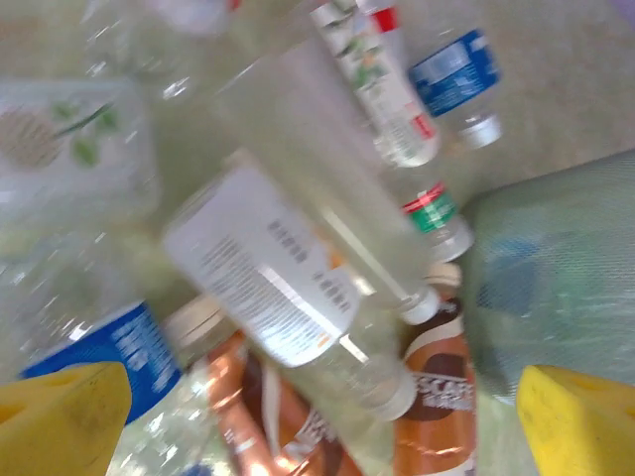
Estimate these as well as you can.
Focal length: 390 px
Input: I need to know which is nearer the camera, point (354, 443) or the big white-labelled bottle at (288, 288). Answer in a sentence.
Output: Of point (354, 443) and the big white-labelled bottle at (288, 288), the lower depth value goes to the big white-labelled bottle at (288, 288).
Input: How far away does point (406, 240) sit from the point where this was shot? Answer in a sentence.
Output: The z-distance from the camera to point (406, 240) is 10.5 in.
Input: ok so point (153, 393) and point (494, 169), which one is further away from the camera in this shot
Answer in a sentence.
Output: From the camera's viewpoint, the farther of point (153, 393) and point (494, 169) is point (494, 169).
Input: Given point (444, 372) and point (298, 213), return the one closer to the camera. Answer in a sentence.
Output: Between point (444, 372) and point (298, 213), the one that comes first in depth is point (298, 213).
